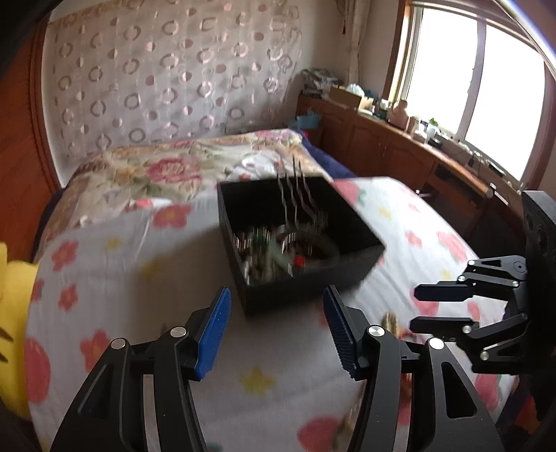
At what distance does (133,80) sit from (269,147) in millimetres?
1326

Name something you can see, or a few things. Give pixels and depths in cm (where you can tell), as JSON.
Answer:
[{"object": "black open box", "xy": [306, 278], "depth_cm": 15.1}, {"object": "floral quilt", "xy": [167, 167], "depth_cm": 86.1}, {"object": "pale green bangle", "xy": [323, 250]}, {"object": "yellow plush toy", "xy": [10, 313]}]

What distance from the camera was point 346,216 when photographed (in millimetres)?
217

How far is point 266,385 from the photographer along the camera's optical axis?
0.130 metres

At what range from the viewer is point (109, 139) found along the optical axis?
1270mm

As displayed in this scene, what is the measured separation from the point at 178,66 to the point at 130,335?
191.2cm

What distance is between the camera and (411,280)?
22.0 cm

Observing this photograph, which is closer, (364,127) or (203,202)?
(203,202)

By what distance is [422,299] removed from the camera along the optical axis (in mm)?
157

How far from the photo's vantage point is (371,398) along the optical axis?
0.043 metres

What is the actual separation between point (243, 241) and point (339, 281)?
0.097m

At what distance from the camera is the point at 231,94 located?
157.3cm

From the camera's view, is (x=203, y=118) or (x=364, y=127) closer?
(x=364, y=127)

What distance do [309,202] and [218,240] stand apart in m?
0.113

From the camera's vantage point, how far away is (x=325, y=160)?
109.3cm

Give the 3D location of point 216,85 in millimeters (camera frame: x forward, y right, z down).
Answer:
(1459, -530, -1304)

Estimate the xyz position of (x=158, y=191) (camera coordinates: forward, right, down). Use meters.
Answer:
(0.713, -0.453, -0.172)
